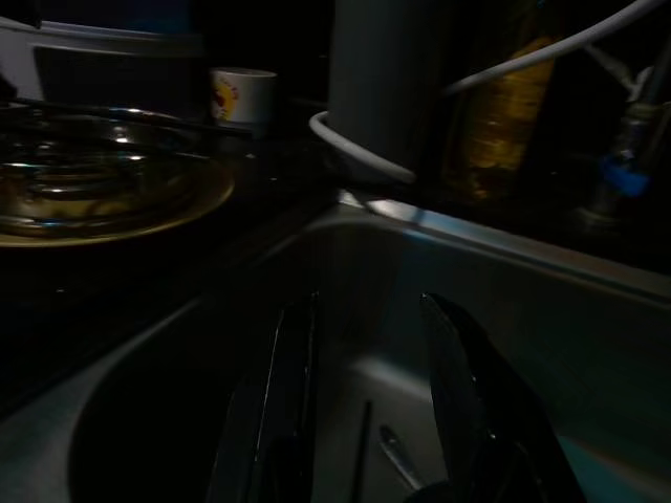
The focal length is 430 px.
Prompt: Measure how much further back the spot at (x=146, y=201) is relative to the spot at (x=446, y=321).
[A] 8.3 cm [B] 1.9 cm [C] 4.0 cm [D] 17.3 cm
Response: D

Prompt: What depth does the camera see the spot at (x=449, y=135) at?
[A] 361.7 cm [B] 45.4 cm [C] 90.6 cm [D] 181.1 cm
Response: B

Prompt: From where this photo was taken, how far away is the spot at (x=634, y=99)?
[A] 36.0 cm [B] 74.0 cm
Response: A

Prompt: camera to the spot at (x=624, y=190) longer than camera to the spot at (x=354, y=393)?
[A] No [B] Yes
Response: A

